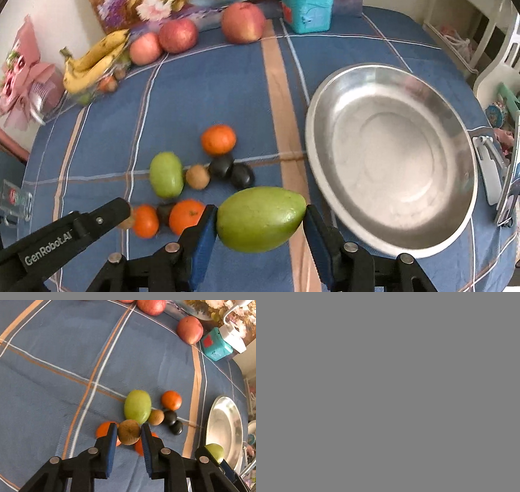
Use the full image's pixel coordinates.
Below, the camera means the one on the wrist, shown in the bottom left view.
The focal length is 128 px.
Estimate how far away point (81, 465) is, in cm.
6.2
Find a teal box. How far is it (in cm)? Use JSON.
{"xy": [215, 346], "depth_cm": 29.6}
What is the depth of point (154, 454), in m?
0.074
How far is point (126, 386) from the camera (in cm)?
20.9
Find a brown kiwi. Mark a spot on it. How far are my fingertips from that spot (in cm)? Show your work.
Where the fingertips would meet: pixel (126, 426), depth ≈ 13.1 cm
Brown kiwi: pixel (129, 432), depth ≈ 11.9 cm
Forward = object depth − fingertip depth = 11.9 − 13.1 = -1.2 cm
Right of the fingertips ≈ 0.2 cm
Down from the fingertips ≈ 0.4 cm
Distance = √(forward² + right² + down²) = √((-1.2)² + 0.2² + 0.4²) = 1.3 cm
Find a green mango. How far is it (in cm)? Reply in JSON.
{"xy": [137, 406], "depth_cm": 17.1}
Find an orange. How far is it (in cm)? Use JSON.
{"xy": [171, 400], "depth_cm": 20.3}
